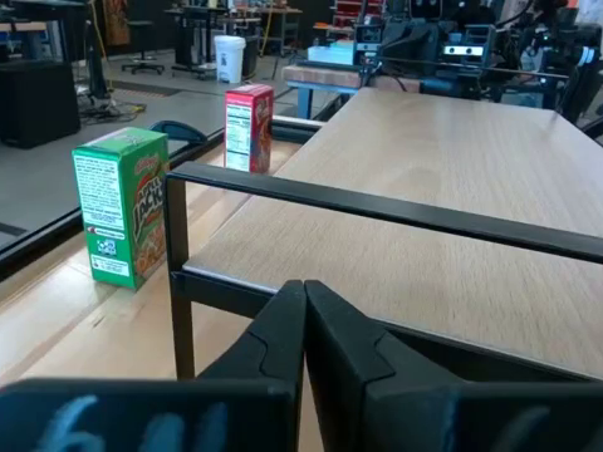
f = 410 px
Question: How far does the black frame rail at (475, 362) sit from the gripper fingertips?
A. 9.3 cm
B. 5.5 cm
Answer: B

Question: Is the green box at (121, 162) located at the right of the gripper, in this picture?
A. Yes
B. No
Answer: B

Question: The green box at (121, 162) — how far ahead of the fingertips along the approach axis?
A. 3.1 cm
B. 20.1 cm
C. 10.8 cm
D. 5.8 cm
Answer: B

